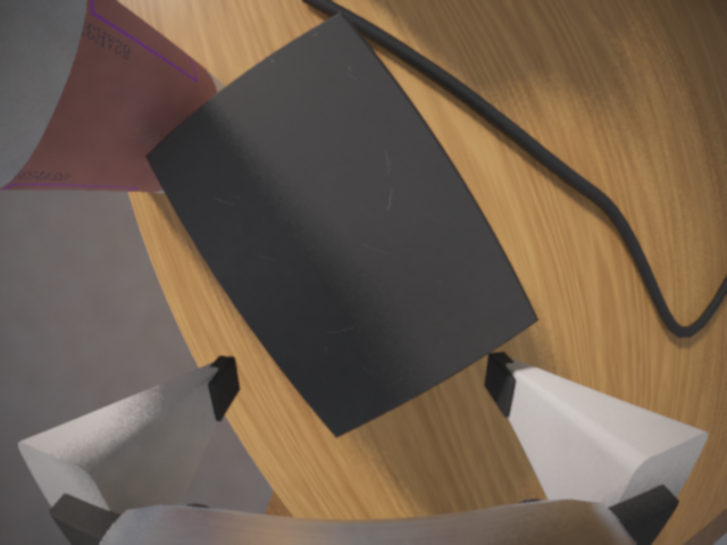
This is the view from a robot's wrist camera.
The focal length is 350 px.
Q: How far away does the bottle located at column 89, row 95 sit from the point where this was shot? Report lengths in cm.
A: 4.8 cm
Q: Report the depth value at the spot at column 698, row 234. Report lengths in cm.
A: 12.3 cm
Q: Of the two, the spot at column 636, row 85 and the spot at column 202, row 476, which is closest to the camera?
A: the spot at column 636, row 85
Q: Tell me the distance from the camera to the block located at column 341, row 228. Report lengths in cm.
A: 7.1 cm
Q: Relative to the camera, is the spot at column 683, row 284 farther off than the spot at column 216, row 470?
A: no
